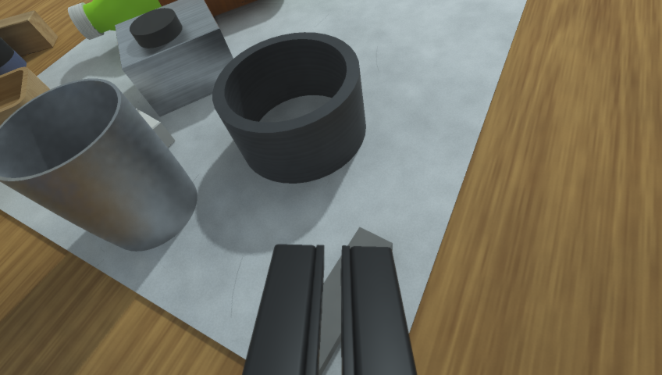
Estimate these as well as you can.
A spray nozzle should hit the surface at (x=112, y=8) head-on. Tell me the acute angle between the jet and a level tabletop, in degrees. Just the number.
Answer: 24
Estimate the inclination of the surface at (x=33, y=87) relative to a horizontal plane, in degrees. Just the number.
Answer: 90
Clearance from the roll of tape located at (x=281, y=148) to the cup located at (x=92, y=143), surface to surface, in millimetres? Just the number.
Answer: 36
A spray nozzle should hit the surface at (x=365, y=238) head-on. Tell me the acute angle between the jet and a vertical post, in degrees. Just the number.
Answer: 0
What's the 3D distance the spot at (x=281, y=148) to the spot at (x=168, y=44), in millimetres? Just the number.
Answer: 137
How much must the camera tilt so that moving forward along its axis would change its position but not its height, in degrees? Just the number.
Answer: 55
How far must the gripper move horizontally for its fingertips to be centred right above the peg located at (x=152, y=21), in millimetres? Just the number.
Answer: 250
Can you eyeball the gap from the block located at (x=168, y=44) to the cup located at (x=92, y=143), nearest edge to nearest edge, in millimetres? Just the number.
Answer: 61
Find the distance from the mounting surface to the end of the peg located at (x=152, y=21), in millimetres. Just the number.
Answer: 10
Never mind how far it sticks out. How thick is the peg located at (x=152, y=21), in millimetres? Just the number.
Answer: 35
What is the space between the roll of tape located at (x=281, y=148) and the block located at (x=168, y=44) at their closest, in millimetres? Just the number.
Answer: 42
